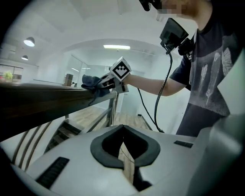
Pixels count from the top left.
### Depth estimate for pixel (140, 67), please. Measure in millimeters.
It's roughly 2690 mm from the lens.

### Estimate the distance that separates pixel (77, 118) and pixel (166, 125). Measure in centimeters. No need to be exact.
~247 cm

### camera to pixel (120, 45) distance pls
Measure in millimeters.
1821 mm or so.

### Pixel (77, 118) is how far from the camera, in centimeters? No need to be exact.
Roughly 145 cm.

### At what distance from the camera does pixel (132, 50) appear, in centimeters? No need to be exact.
Roughly 213 cm from the viewpoint.

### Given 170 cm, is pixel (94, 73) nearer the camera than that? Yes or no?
no

